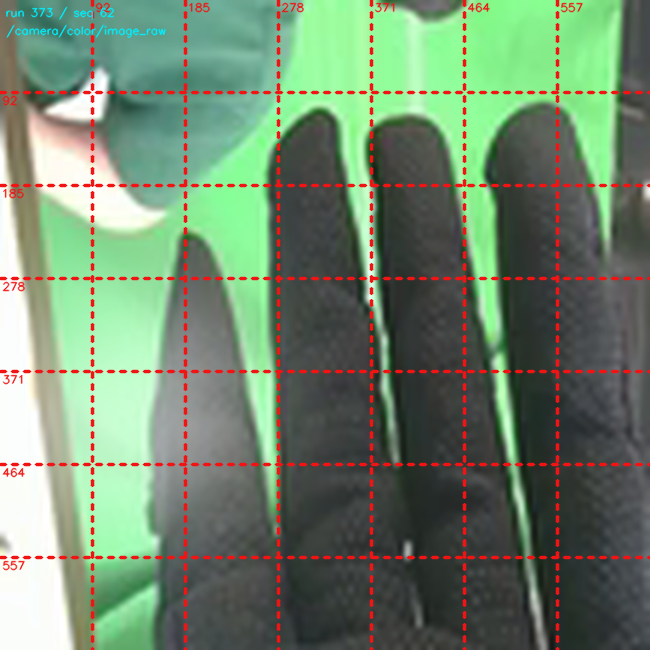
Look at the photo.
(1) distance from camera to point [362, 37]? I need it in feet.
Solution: 4 feet.
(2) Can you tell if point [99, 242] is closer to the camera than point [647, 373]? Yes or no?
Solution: Yes.
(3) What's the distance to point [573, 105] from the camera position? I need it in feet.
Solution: 4 feet.
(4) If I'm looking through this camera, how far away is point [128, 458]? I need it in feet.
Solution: 4 feet.
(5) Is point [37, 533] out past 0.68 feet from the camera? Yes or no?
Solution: Yes.
